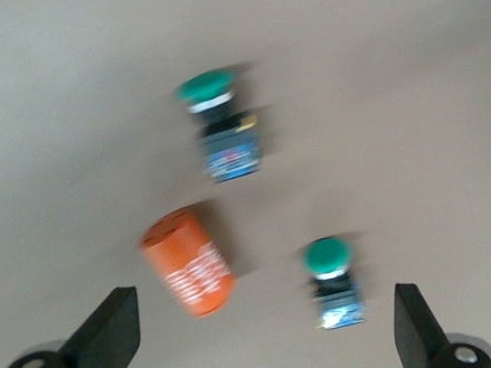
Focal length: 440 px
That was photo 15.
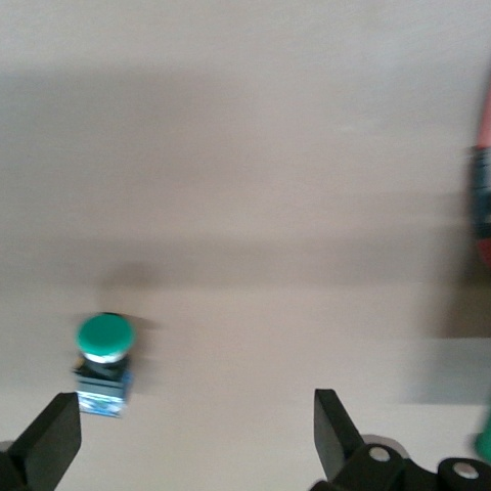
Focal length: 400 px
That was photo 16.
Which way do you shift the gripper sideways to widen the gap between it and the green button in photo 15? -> left
